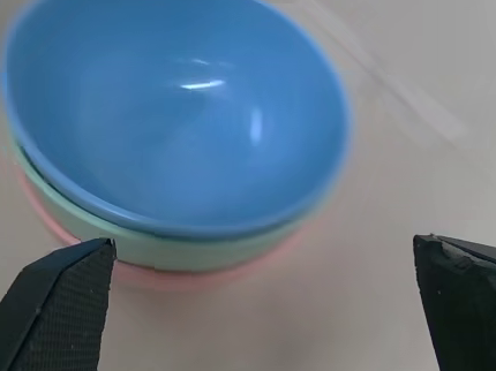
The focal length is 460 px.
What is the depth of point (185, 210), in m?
0.229
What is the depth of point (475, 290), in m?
0.076
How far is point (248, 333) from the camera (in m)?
0.222
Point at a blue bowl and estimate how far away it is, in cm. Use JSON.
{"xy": [230, 146], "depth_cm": 25.2}
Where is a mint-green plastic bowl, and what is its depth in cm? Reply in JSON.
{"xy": [140, 248], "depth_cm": 17.1}
